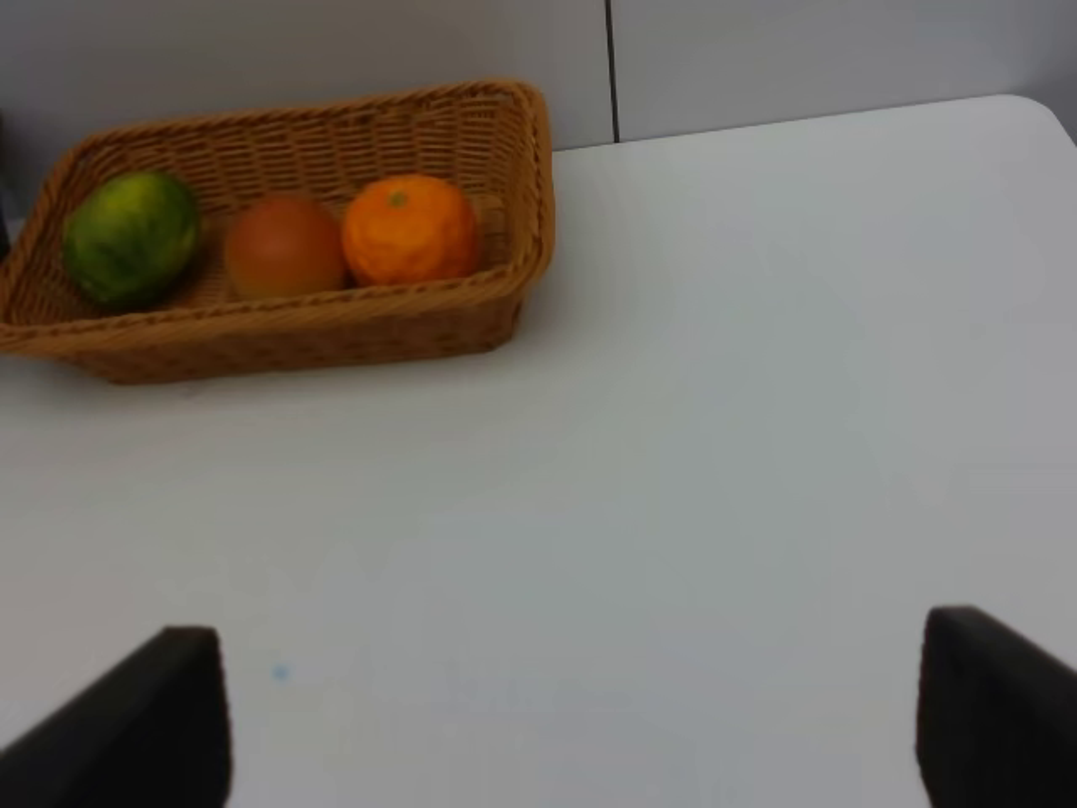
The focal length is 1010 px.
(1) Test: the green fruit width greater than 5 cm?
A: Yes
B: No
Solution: A
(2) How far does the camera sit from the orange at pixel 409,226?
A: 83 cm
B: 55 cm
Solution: B
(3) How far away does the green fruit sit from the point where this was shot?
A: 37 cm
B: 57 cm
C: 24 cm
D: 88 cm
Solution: B
